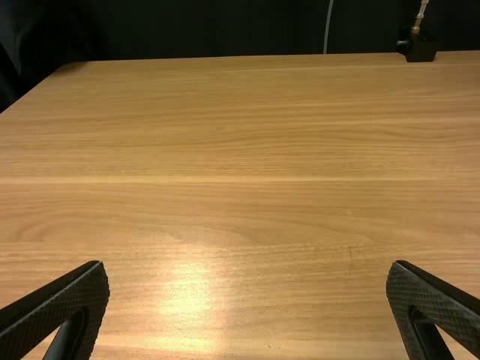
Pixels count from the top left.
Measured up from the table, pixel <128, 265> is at 0.0in.
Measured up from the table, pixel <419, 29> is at 1.6in.
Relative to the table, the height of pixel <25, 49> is 2.1in.
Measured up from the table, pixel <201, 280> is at 0.0in.
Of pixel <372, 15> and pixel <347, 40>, pixel <347, 40> is lower.
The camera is 8.4in above the table.
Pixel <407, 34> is 1.3in above the table.
